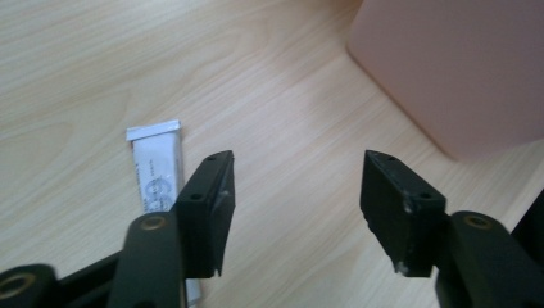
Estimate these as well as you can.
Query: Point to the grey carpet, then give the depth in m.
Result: I can't see the grey carpet here.
Query: Give a pixel on the tube, and its distance along the optical axis in m.
Result: (157, 179), 0.164m
